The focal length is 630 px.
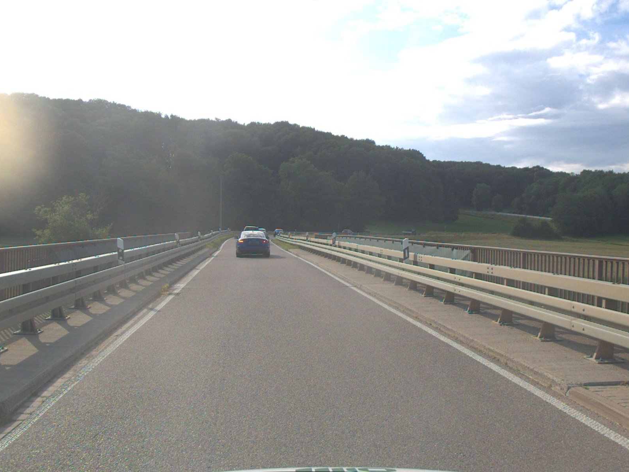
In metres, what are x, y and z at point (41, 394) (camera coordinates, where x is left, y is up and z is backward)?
(2.48, -1.38, -5.78)

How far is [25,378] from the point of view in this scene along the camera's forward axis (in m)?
5.92

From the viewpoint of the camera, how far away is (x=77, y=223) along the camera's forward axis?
45058mm

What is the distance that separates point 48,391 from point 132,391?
0.81 m

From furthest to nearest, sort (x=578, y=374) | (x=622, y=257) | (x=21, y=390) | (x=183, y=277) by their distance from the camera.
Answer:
(x=183, y=277)
(x=622, y=257)
(x=578, y=374)
(x=21, y=390)

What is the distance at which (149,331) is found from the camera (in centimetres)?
893

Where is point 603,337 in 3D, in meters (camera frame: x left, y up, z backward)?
(-3.14, -1.05, -6.91)

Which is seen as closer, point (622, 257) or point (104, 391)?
point (104, 391)

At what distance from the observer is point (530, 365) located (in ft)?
22.3

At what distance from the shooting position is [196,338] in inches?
333

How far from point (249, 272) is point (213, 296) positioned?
262 inches

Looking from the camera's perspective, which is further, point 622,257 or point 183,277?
point 183,277

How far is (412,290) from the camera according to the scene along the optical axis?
13.4 meters

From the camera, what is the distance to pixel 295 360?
7.12 metres

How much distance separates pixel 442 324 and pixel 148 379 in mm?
4915

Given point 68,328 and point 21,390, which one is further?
point 68,328

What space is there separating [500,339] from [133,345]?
4531 millimetres

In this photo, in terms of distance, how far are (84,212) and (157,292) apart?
33618mm

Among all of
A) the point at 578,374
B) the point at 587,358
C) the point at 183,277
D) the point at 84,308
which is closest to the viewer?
the point at 578,374

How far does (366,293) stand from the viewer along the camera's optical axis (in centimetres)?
1403

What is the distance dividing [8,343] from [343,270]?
1347cm

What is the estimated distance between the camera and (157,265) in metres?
20.6

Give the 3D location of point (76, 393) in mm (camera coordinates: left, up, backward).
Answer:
(2167, -1362, -5777)
